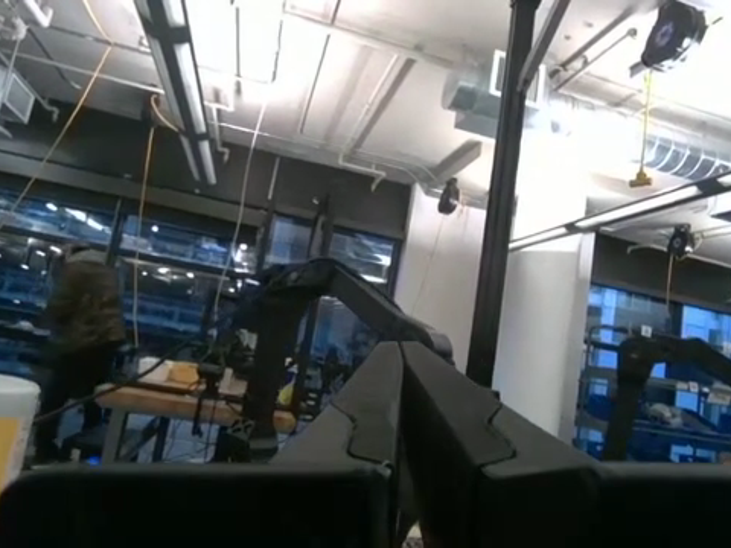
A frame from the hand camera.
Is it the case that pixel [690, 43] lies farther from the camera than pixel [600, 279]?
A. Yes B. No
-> B
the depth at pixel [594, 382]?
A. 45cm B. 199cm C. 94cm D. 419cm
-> D
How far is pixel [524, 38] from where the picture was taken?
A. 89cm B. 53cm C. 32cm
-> A
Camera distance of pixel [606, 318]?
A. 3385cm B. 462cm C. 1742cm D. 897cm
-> B
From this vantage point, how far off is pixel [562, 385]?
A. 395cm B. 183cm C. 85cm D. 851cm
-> A
